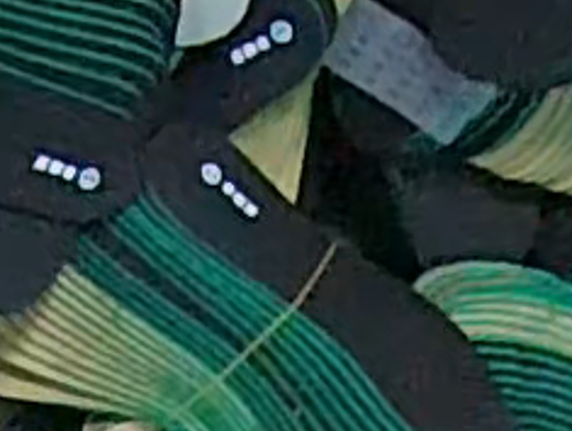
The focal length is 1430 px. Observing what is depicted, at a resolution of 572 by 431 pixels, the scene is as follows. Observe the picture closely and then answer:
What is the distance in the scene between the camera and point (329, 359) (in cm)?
72.1

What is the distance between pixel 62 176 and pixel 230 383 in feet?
0.442

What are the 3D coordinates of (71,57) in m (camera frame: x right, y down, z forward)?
(-0.103, -0.076, 0.691)

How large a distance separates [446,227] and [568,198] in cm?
7.0

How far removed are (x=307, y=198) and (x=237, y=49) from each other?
139mm

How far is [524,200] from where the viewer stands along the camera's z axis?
83.1cm

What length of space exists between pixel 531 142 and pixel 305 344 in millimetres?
187

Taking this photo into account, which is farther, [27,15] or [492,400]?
[492,400]

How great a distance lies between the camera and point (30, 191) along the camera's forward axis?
0.694 m

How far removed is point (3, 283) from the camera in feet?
2.314

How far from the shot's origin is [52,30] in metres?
0.685

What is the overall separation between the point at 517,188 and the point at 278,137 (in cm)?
14.3

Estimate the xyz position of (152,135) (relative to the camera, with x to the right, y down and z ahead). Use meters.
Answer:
(-0.067, -0.040, 0.716)

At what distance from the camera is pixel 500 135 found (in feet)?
2.667

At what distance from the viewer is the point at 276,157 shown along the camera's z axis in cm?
79.3

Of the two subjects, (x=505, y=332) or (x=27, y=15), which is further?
(x=505, y=332)

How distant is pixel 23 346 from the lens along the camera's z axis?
74.3cm

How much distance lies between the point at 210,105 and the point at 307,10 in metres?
0.070

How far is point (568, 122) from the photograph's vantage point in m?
0.796

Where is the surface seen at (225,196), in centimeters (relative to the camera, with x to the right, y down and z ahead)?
(-3.1, -1.0, 73.6)
